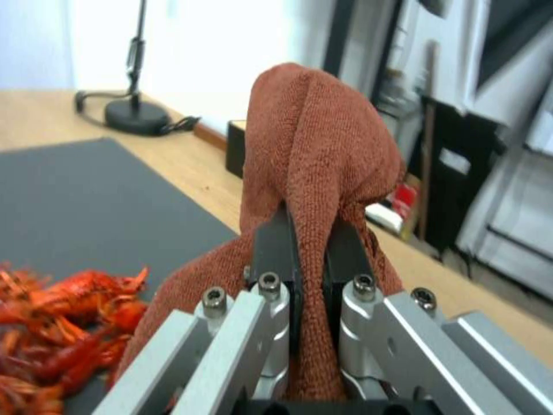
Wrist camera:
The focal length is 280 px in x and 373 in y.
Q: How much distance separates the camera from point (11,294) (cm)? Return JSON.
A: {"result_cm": 21.7}
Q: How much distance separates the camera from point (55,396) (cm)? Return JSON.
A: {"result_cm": 19.8}
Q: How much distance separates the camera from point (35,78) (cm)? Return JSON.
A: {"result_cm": 101.7}
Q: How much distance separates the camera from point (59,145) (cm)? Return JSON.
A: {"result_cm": 53.0}
